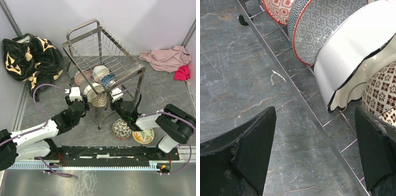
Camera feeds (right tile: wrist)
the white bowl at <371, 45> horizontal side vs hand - right
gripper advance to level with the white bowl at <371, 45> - 3cm
